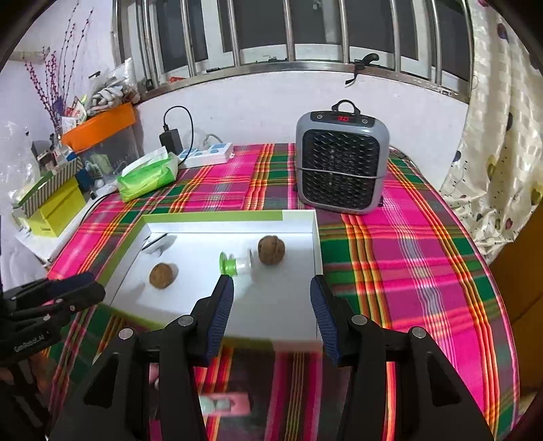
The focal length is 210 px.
From the viewpoint of this photo, the grey heater is 0.217 m away.
The physical width of the brown wrinkled walnut near column 270, row 245 comes out to 0.027 m.
Measured in 3D, the distance from the grey heater near column 342, row 149 to the brown wrinkled walnut near column 270, row 245 is 0.135 m.
From the viewpoint of this photo, the brown wrinkled walnut near column 270, row 245 is 0.210 m away.
